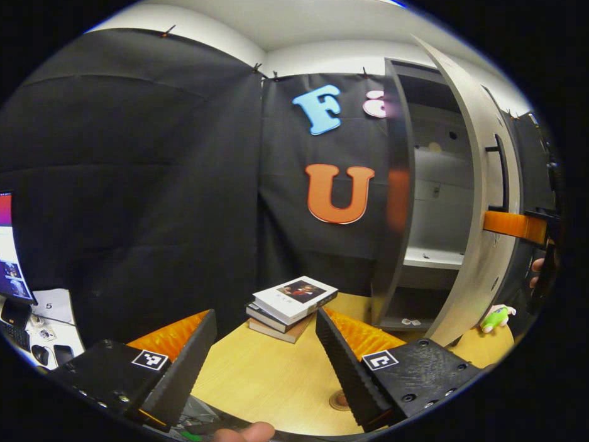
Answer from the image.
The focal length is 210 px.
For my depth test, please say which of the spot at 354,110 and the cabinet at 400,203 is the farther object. the spot at 354,110
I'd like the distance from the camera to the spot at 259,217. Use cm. 99.9 centimetres
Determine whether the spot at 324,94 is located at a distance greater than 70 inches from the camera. nope
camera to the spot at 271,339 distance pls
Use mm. 492 millimetres
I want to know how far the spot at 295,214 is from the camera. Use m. 0.928 metres
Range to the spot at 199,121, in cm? 64.7 centimetres
